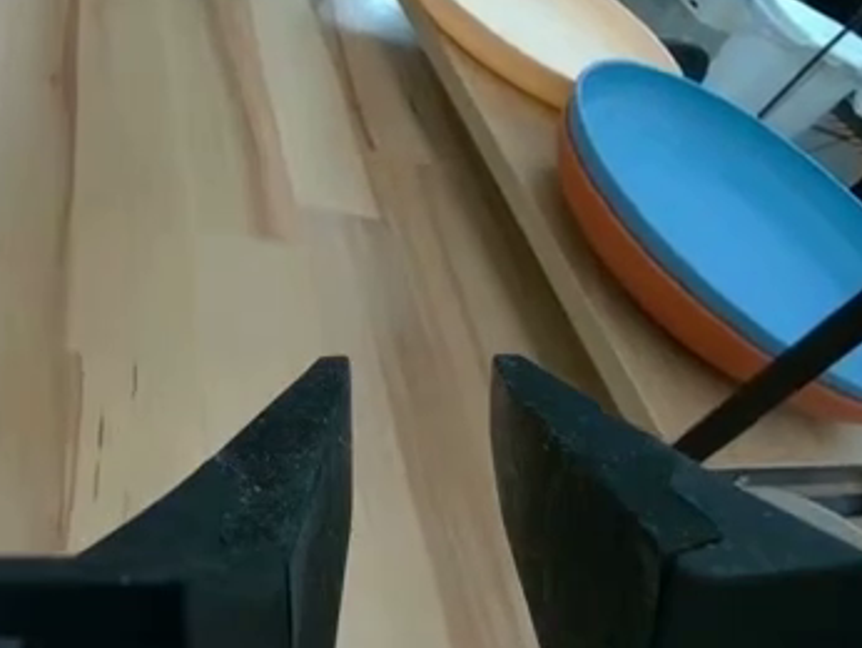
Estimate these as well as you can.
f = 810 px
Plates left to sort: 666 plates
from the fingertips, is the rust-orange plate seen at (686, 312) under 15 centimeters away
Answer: nope
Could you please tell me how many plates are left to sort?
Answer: 666 plates
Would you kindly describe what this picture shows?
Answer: A dark two-fingered gripper is held open above a wooden surface, with a blue plate stacked on an orange one and another pale round dish on a raised wooden ledge to the right.
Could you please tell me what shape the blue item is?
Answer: Round and shallow, like a plate
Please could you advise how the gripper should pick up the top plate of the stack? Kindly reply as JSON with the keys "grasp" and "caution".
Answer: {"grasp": "Pinch the rim with one finger on each side of the edge", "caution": "Lift slowly so the plate underneath does not come up with it"}
